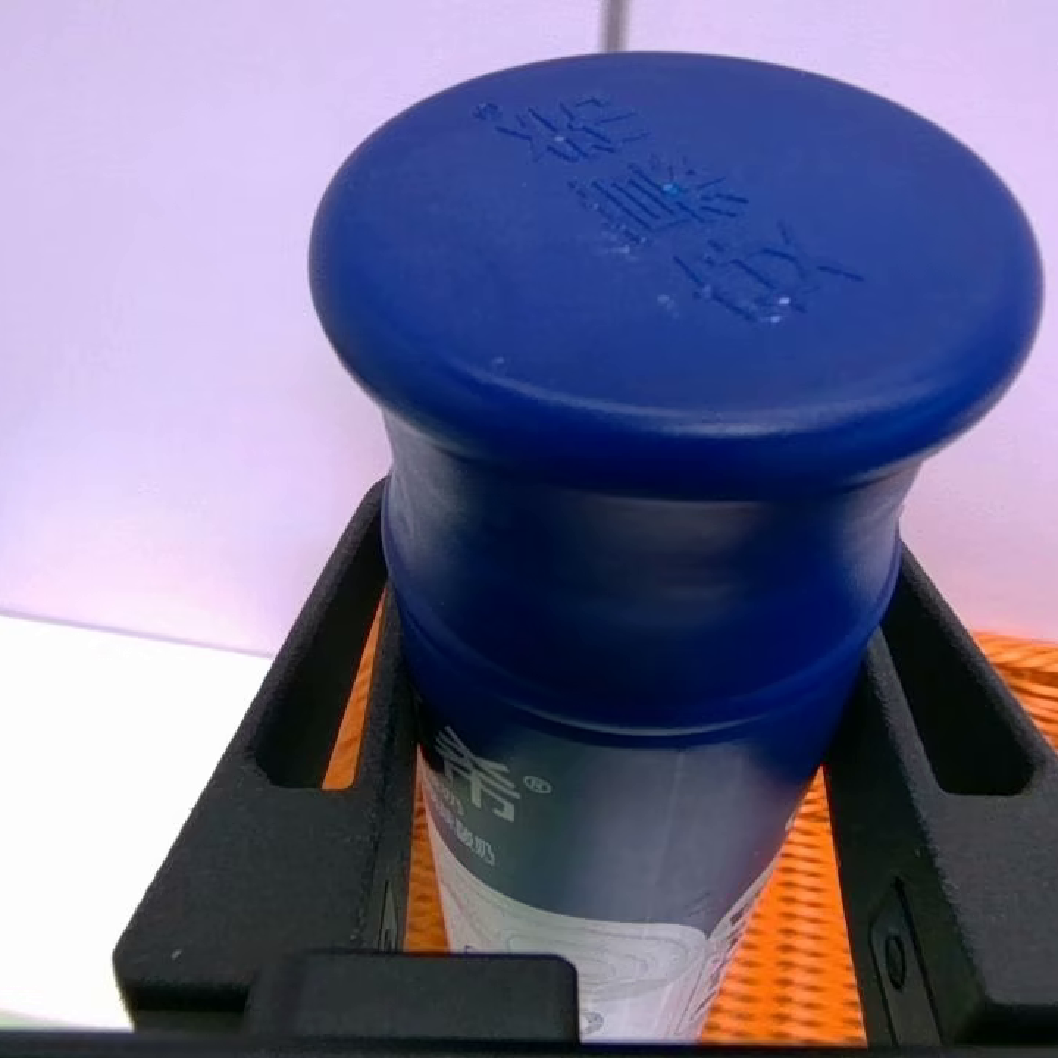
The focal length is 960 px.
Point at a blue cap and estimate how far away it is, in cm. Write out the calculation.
Position in the image: (681, 276)
Opposite edges: (312, 242), (1038, 308)
Span in the image = sqrt((1038 - 312)**2 + (308 - 242)**2) = 729 px
Real span ~ 5.0 cm
Distance from the camera = focal length * real span / span in the image = 960 * 5.0 / 729 = 6.6 cm
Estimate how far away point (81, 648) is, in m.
0.446
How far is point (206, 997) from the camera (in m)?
0.062
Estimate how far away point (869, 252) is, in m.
0.066
